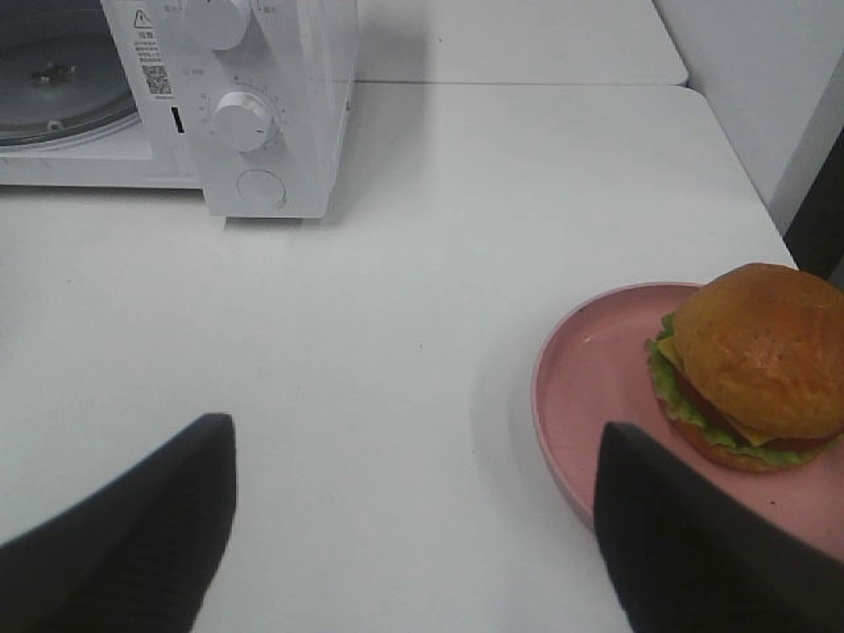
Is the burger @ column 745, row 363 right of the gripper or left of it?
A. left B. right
B
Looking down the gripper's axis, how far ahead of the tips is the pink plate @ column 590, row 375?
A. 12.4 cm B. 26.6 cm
B
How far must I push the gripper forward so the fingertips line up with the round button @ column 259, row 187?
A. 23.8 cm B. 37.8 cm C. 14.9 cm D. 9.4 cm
B
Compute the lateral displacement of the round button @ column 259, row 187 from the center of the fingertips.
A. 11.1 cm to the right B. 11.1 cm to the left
B
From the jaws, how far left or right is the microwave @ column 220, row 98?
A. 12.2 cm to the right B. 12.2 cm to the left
B
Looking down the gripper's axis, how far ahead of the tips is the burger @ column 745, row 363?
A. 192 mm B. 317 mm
A
